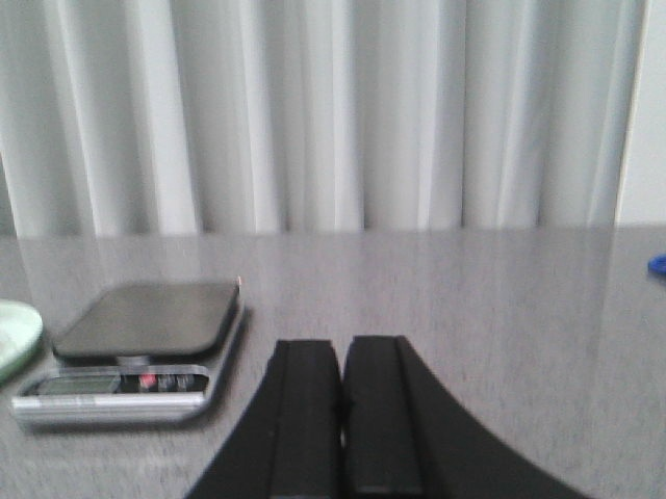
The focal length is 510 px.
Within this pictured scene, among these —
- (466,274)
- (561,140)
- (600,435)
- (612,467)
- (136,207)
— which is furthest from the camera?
(136,207)

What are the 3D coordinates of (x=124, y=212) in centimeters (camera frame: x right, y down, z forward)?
(-33.8, -4.1, 84.8)

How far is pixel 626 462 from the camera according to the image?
0.331 m

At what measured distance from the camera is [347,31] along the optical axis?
728mm

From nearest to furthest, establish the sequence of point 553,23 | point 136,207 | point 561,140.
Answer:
point 553,23 < point 561,140 < point 136,207

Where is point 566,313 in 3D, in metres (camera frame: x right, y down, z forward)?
(0.244, 0.078, 0.533)

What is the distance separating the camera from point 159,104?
77.8 cm

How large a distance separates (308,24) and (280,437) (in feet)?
2.464

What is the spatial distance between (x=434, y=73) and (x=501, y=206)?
233 millimetres

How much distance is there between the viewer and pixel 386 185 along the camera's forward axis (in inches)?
32.20

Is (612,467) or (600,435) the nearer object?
(612,467)

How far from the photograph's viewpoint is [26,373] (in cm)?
45.0

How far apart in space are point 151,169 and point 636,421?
0.727m

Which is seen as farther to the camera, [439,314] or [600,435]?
[439,314]

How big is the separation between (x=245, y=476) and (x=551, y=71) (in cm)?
81.2

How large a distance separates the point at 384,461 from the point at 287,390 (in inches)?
0.86

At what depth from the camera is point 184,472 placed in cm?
33.4

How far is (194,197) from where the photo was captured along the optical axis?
821 mm

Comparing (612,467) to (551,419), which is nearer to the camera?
(612,467)

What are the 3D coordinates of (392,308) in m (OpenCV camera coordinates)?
(0.068, 0.077, 0.555)

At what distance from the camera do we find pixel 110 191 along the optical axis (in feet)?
2.720

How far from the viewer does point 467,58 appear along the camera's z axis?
0.753 metres

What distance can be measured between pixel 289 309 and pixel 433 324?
0.506ft
